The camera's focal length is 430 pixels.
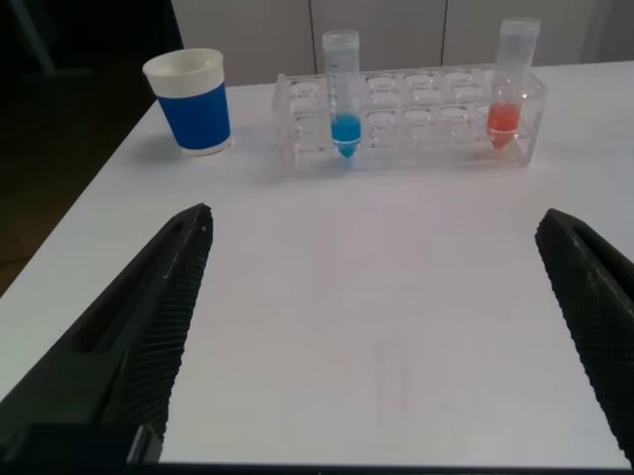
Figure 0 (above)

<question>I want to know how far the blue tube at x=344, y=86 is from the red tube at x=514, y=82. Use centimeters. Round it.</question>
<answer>15</answer>
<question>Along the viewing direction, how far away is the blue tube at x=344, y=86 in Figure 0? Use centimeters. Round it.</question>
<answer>37</answer>
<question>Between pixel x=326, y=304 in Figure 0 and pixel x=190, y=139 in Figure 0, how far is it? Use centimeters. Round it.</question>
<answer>26</answer>
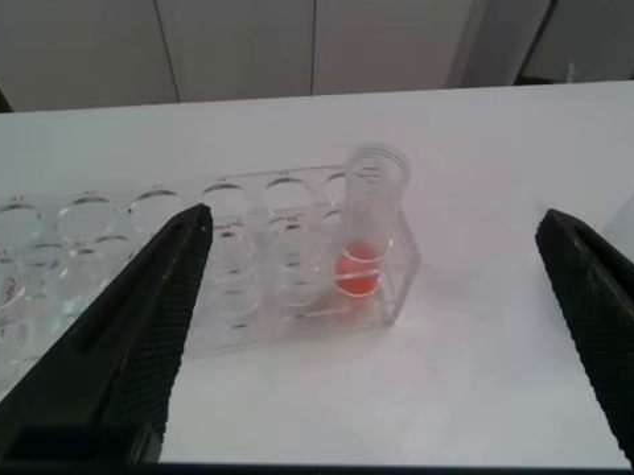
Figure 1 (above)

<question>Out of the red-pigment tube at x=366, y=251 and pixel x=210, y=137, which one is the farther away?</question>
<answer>pixel x=210, y=137</answer>
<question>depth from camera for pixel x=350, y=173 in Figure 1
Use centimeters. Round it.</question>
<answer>21</answer>
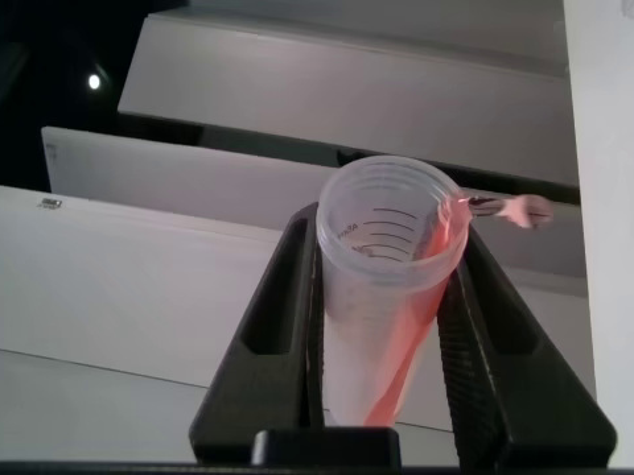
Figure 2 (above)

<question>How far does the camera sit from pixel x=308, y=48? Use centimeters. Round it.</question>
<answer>156</answer>
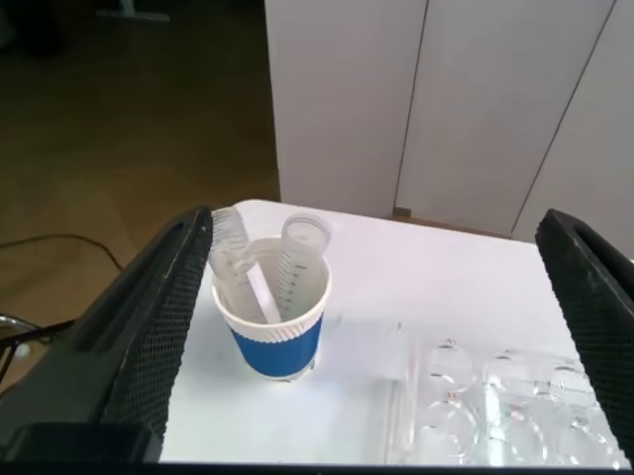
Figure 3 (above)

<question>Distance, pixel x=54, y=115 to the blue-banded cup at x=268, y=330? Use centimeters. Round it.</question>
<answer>232</answer>
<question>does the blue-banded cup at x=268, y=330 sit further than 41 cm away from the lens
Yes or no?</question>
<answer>No</answer>
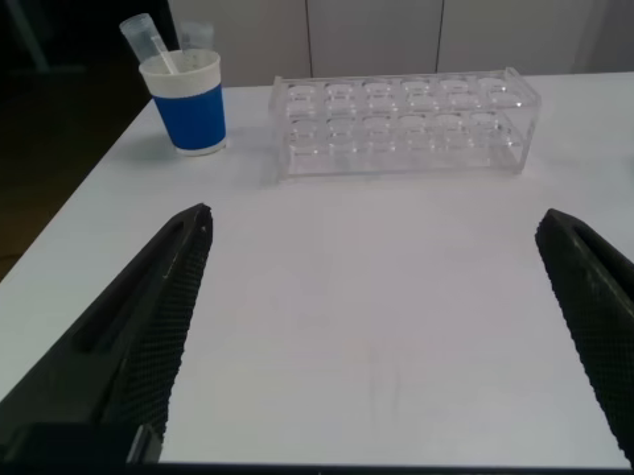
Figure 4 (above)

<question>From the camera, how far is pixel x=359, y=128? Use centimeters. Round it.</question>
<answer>39</answer>
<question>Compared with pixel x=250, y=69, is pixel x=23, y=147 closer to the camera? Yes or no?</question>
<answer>No</answer>
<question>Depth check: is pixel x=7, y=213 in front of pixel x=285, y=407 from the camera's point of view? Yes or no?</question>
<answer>No</answer>
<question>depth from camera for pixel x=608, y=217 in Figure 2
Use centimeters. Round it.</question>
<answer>32</answer>
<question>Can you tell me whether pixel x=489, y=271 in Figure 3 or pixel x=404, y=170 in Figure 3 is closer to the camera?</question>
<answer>pixel x=489, y=271 in Figure 3</answer>
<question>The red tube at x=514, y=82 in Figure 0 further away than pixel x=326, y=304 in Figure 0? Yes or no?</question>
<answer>Yes</answer>
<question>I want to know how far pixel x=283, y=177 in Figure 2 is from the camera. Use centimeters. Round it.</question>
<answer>114</answer>
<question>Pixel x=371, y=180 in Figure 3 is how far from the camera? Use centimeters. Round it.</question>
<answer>134</answer>
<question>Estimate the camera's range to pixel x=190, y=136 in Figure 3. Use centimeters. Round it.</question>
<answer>197</answer>
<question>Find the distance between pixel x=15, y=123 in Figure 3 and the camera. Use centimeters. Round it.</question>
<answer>207</answer>
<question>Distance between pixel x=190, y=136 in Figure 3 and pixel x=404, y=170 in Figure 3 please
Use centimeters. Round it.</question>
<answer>108</answer>
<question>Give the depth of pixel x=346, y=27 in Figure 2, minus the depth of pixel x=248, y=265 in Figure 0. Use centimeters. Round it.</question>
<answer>158</answer>
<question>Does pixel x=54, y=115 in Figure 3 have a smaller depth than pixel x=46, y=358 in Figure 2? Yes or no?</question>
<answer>No</answer>
